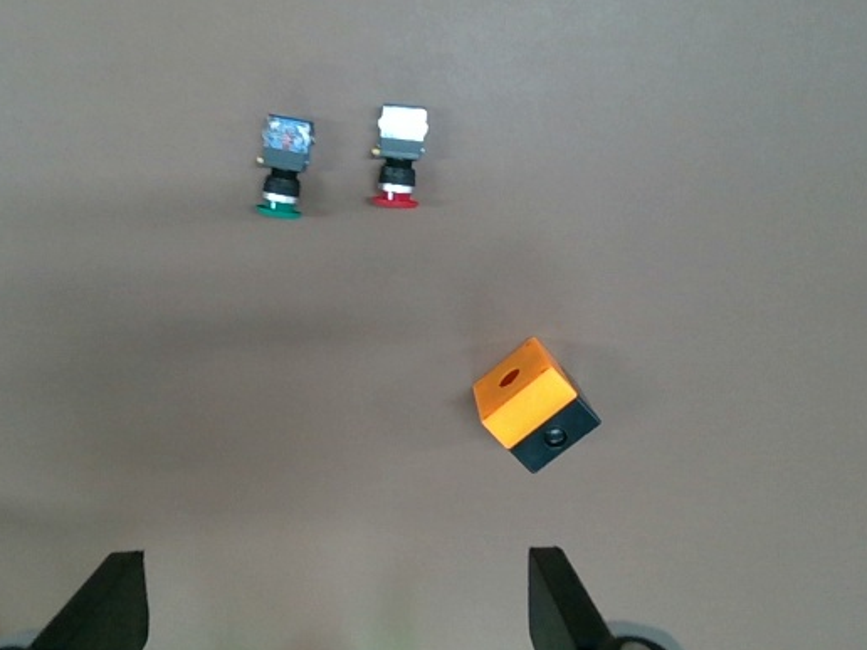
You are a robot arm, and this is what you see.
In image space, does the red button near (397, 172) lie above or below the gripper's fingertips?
In the photo, the red button near (397, 172) is above the gripper's fingertips.
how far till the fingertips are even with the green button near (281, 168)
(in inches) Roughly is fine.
Looks like 14 inches.
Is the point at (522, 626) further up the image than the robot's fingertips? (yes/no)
No.
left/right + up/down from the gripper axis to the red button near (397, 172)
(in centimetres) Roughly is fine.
Move the gripper 3 centimetres to the right and 14 centimetres up.
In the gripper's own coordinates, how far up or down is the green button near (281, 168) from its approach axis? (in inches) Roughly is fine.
It's 6 inches up in the gripper's frame.
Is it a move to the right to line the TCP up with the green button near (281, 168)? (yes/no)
no
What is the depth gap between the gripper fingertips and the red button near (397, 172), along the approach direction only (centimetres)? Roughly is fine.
The red button near (397, 172) is 36 centimetres ahead.
